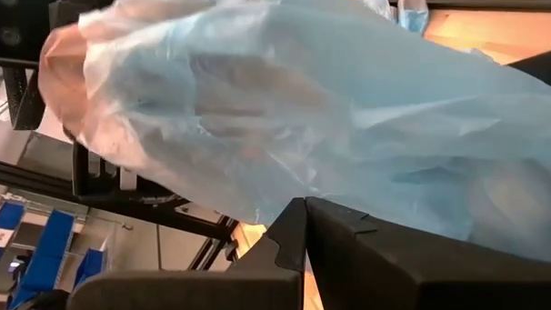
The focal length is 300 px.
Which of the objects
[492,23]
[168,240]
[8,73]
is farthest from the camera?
[168,240]

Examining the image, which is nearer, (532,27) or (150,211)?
(532,27)

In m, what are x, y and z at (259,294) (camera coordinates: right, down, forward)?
(-0.002, 0.017, 0.037)

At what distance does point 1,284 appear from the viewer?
10.680ft

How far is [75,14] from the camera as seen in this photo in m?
0.146

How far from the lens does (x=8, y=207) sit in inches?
138.03

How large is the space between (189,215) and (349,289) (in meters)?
0.781

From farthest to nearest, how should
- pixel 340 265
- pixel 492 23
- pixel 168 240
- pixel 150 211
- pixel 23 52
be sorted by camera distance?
1. pixel 168 240
2. pixel 150 211
3. pixel 492 23
4. pixel 23 52
5. pixel 340 265

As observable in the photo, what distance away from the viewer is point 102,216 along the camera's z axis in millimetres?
4203

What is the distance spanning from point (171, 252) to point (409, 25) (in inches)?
125.17

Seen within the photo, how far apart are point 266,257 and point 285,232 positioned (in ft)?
0.054

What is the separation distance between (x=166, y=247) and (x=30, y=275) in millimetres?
1519

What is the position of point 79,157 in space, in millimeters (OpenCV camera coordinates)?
(-110, 2, 164)

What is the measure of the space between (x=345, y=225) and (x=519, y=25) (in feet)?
1.807

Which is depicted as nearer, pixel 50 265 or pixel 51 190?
pixel 51 190

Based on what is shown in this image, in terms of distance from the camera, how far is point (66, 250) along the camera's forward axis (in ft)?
11.641

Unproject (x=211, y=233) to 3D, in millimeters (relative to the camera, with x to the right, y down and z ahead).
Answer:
(-181, 221, 830)

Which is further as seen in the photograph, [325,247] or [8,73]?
[8,73]

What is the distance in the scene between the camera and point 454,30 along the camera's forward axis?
0.528m

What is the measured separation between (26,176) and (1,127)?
4.637 m

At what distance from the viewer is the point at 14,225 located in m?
3.401

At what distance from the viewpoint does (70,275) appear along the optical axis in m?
3.652

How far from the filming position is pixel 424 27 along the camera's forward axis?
0.577 meters
